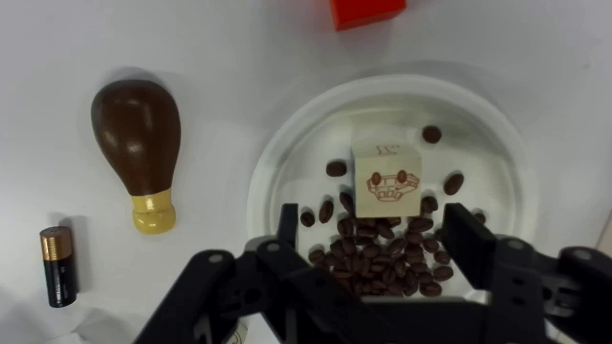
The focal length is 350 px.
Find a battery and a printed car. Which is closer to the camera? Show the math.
Battery: pixel (59, 268), depth ~ 20.6 cm
Printed car: pixel (388, 186), depth ~ 15.8 cm
Comparison: 15.8 < 20.6
Closer: printed car
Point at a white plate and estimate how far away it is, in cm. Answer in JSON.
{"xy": [260, 181], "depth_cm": 18.6}
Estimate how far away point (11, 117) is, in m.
0.194
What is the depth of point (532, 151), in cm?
18.1
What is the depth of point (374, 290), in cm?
19.8
